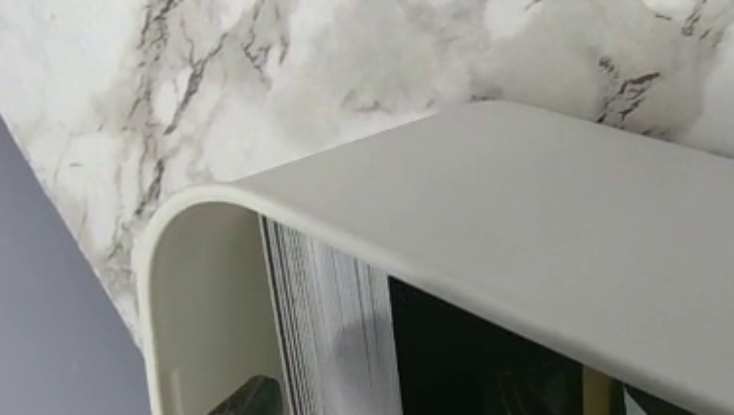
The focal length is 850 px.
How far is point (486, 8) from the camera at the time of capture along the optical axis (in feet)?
0.600

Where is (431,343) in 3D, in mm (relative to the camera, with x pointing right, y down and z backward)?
(11, 22, -134)

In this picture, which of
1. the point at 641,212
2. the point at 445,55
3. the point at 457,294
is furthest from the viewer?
the point at 445,55

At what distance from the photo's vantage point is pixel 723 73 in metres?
0.152

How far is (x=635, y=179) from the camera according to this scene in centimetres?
13.6

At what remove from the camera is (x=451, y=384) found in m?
0.138

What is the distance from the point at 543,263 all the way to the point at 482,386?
39 millimetres

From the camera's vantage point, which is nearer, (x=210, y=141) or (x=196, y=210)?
(x=196, y=210)

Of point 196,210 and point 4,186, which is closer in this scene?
point 196,210

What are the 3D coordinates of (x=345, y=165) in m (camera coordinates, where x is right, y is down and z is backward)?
(-0.003, -0.007, -0.139)

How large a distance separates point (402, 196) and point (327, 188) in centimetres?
1.1

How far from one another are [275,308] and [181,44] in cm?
11.7

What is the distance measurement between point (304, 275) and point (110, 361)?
241 mm

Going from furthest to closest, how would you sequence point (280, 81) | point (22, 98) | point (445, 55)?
point (22, 98) > point (280, 81) > point (445, 55)

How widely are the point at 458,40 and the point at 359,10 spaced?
2.9 cm

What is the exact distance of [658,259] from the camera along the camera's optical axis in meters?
0.110

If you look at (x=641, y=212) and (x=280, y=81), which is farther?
(x=280, y=81)

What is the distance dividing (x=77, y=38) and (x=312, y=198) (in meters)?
0.193

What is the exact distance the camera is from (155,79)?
268mm

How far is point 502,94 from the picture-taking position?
18.6 centimetres

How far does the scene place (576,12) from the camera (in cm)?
16.9

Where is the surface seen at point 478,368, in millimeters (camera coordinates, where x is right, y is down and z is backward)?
(19, 27, -140)

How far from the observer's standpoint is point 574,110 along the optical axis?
17.5cm
